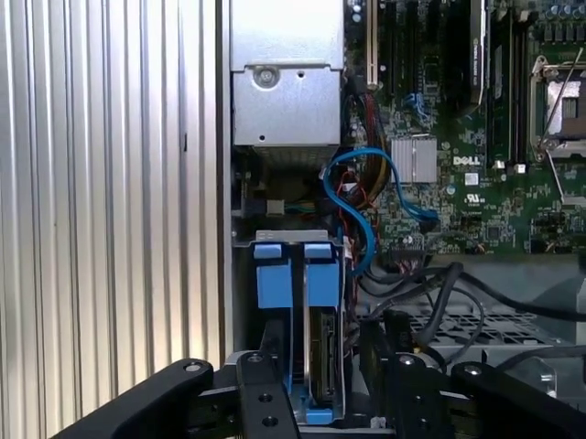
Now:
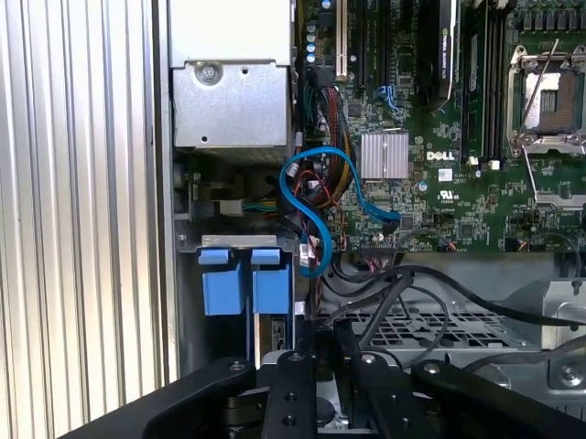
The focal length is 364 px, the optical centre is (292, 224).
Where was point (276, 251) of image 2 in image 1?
[328, 246]
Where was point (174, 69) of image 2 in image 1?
[234, 73]
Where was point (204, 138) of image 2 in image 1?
[262, 137]
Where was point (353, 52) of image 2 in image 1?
[383, 62]
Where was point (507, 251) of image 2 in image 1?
[533, 252]
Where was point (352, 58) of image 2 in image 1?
[382, 68]
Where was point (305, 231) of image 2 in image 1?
[341, 232]
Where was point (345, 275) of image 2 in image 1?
[376, 277]
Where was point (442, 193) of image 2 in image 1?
[469, 196]
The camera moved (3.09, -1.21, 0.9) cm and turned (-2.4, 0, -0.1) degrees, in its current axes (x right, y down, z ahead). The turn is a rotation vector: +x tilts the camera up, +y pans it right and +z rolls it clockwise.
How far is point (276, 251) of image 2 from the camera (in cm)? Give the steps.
Same point in image 1: (328, 246)
Lens distortion: small
With the camera's turn undone = (328, 246) rotated by (2.4, 0, 0.1) degrees = (328, 231)
Parallax in x = 328 - 276 = 52 px
Pixels from centre = 328 - 292 = 36 px
Depth = (focal length × move right - pixels from centre × move ahead) / parallax = (364 × 3.09 - 36 × 0.9) / 52 = (1124.76 - 32.4) / 52 = 1092.36 / 52 = 21.0 cm
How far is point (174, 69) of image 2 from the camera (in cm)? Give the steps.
Same point in image 1: (234, 73)
Lens distortion: small
With the camera's turn undone = (234, 73) rotated by (2.4, 0, 0.1) degrees = (233, 55)
Parallax in x = 233 - 174 = 59 px
Pixels from centre = 233 - 292 = -59 px
Depth = (focal length × move right - pixels from centre × move ahead) / parallax = (364 × 3.09 - (-59) × 0.9) / 59 = (1124.76 - (-53.1)) / 59 = 1177.86 / 59 = 20.0 cm
